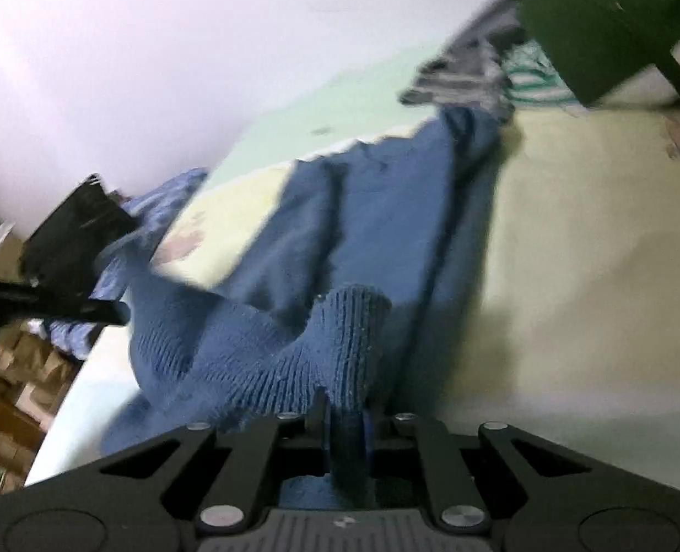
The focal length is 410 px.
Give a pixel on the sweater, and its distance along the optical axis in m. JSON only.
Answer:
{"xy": [348, 226], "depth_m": 0.317}

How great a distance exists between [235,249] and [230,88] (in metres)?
0.455

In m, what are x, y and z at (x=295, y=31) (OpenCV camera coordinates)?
(-0.075, -0.404, 0.589)

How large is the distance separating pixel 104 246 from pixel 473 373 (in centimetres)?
72.4

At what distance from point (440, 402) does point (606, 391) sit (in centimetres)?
8.3

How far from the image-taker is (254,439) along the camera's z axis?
0.081 m

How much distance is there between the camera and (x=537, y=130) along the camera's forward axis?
30.1 centimetres

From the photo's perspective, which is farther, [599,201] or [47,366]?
[47,366]

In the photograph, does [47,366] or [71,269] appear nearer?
[71,269]

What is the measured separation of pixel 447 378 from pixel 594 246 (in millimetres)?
116

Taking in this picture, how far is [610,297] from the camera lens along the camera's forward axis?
0.179m

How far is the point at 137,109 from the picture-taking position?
32.03 inches

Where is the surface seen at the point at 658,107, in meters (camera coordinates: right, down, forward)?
(0.255, -0.142, 0.237)

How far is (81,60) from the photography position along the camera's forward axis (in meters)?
0.721

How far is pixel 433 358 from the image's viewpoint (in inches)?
7.68

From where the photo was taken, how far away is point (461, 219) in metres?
0.248

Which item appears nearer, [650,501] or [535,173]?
[650,501]

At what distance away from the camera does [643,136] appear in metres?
0.233
